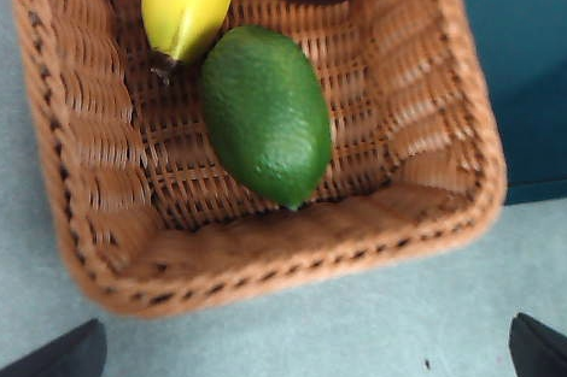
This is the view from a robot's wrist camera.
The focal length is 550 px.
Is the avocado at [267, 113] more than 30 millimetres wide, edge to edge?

yes

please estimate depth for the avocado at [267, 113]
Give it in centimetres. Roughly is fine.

24 centimetres or so.

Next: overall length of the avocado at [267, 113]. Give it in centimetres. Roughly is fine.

About 9 centimetres.

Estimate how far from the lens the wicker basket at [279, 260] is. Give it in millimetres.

Its depth is about 228 millimetres.

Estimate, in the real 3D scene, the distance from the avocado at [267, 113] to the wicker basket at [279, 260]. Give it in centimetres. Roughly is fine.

That's roughly 7 centimetres.

